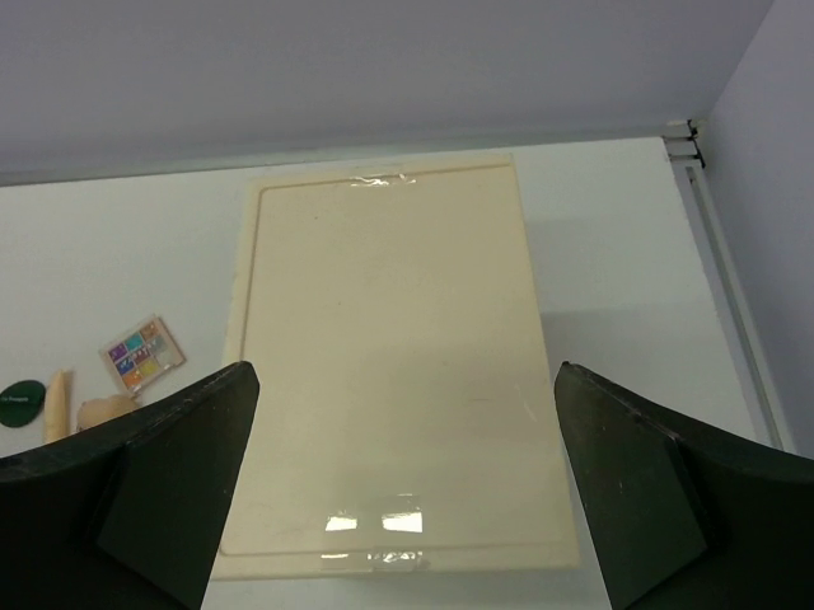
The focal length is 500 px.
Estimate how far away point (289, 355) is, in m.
0.266
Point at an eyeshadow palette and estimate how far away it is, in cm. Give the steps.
Location: (143, 355)
Opposite edges: (112, 375), (170, 337)
Span in pixels = √((170 - 112)² + (375 - 337)²) = 69 px
Real span ≈ 7.2 cm
Distance from the camera = focal length × real span / span in pixels = 500 × 7.2 / 69 = 52.2 cm
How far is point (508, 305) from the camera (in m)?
0.266
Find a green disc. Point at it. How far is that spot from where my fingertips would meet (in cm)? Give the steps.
Where the fingertips would meet: pixel (402, 373), depth ≈ 14.9 cm
Green disc: pixel (20, 399), depth ≈ 52.4 cm
Forward = object depth - fingertip depth = 52.4 - 14.9 = 37.5 cm
Right of the fingertips ≈ -40.4 cm
Down from the fingertips ≈ 8.1 cm
Distance = √(forward² + right² + down²) = √(37.5² + (-40.4)² + 8.1²) = 55.7 cm
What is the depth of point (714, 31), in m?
0.503
